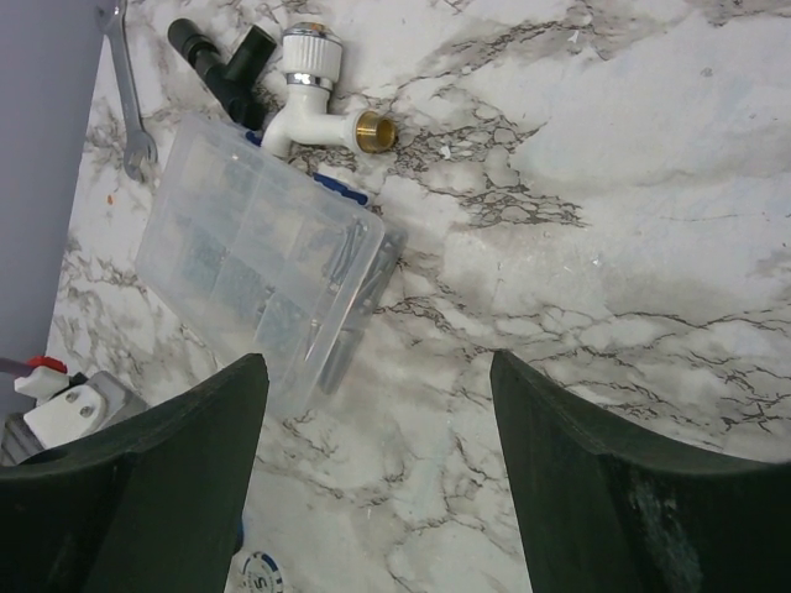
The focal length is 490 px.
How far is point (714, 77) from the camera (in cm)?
20.9
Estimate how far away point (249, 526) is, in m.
0.36
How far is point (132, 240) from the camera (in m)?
0.47
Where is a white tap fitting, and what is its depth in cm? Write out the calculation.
Location: (315, 105)
Edge pixels: (323, 25), (329, 144)
Size in pixels = √((329 − 323)² + (144 − 25)²) = 119 px
Real size ≈ 7.4 cm
Depth = focal length × real size ÷ size in pixels = 490 × 7.4 ÷ 119 = 30.5 cm
